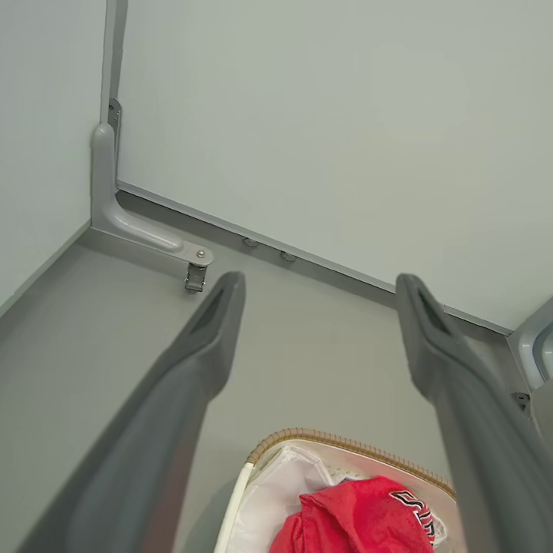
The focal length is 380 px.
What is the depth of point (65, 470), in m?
0.43
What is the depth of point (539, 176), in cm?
64.4
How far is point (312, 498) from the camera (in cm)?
41.2
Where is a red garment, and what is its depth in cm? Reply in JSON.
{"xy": [361, 517], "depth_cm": 39.8}
